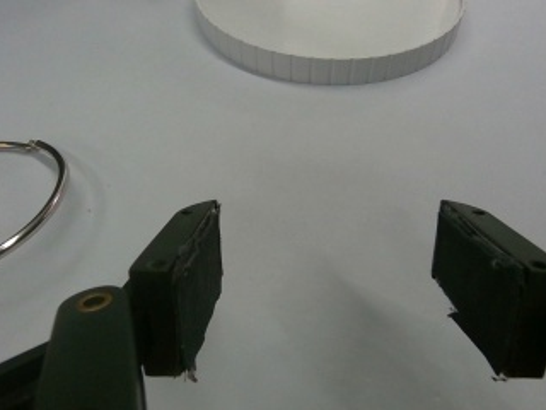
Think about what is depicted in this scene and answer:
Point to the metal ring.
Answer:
[11,205]

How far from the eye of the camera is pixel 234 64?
21.1 cm

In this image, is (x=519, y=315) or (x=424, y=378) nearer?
(x=519, y=315)

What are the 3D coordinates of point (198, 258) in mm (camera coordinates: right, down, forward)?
(-16, 11, 79)

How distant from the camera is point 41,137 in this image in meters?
0.182

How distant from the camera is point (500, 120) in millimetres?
179

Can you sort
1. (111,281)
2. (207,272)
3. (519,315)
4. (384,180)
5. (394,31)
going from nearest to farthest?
(519,315)
(207,272)
(111,281)
(384,180)
(394,31)

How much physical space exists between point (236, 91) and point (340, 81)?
0.182 feet

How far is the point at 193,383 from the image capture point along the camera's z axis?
117 mm

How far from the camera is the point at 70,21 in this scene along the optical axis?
24.2 centimetres

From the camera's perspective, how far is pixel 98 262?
0.468 feet

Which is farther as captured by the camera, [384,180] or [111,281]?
[384,180]

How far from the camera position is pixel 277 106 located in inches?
7.46

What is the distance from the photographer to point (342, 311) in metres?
0.128

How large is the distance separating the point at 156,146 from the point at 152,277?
12.0 cm

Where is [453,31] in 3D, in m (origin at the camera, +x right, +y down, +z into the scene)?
(0.105, -0.101, 0.208)

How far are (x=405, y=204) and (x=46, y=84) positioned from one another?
0.195 metres

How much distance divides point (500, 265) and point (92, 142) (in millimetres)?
174
